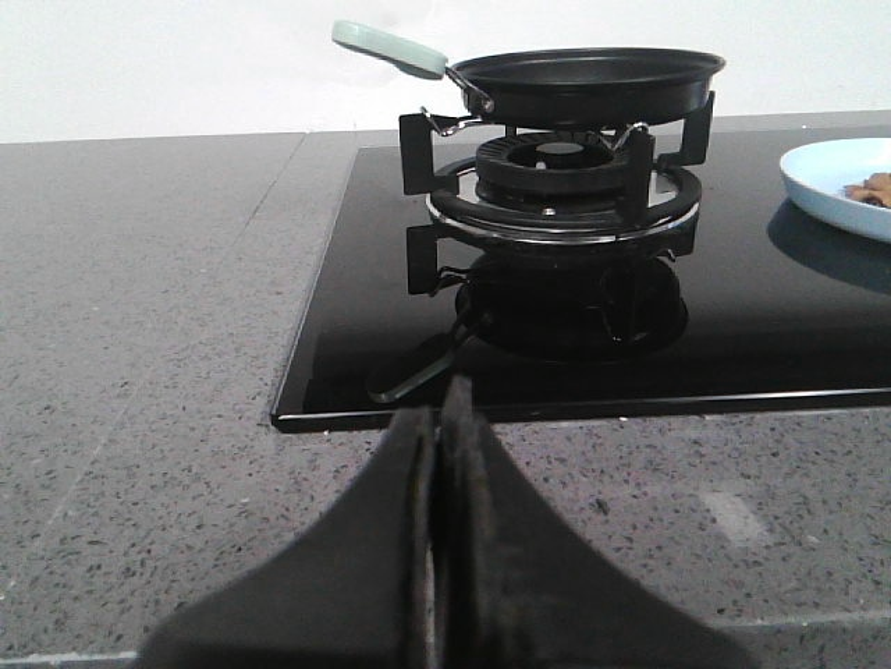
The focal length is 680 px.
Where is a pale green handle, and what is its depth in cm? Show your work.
Position in the image: (390, 46)
Endpoints: (332, 26), (446, 72)
Apparent size = sqrt((446 - 332)^2 + (72 - 26)^2) = 123 px
Real size: about 6.5 cm
Distance from the camera = focal length * real size / apparent size = 680 * 6.5 / 123 = 35.9 cm
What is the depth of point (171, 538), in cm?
20.1
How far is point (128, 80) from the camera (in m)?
0.672
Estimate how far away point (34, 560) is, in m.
0.196
